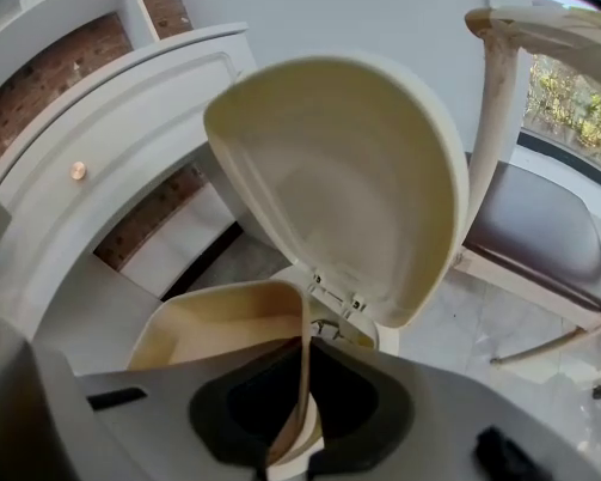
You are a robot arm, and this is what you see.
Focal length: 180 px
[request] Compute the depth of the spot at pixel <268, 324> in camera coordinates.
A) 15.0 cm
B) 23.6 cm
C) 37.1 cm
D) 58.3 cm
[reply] A
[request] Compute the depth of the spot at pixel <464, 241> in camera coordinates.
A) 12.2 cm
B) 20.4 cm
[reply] B
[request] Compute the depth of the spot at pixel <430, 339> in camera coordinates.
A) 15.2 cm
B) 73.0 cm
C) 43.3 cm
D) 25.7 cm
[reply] C
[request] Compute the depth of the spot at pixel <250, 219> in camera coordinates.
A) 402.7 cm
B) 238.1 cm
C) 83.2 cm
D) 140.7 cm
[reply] C
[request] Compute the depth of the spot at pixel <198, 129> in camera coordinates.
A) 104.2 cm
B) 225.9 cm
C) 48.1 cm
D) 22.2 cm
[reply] D
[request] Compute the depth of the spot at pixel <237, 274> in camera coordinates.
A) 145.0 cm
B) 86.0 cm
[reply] B
